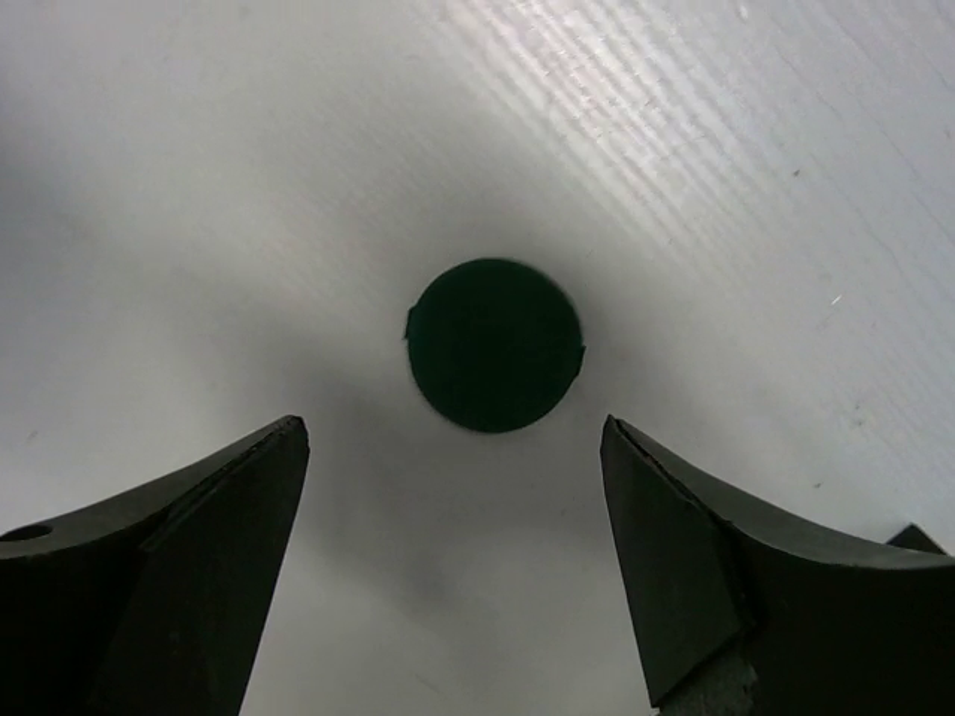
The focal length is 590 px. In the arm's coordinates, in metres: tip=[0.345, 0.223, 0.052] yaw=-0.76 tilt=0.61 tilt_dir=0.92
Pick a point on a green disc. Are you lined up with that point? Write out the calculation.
Green disc: at (496, 342)
Where the gripper would land if lowered vertically: (465, 390)
Gap right in the picture: about 0.010 m
Gap up in the picture: about 0.016 m
Picture right, in the arm's axes = (cos(yaw), sin(yaw)) = (cos(-0.76), sin(-0.76)) = (0.725, -0.689)
Picture up, in the arm's axes = (-sin(yaw), cos(yaw)) = (0.689, 0.725)
Move = gap right * picture right + gap up * picture up = 0.010 * (0.725, -0.689) + 0.016 * (0.689, 0.725) = (0.018, 0.005) m
Target = tip + move = (0.345, 0.223) + (0.018, 0.005) = (0.363, 0.228) m
Distance to move = sqrt(0.018^2 + 0.005^2) = 0.019 m
Lined up (within 0.02 m)? 0.019 < 0.02, so yes
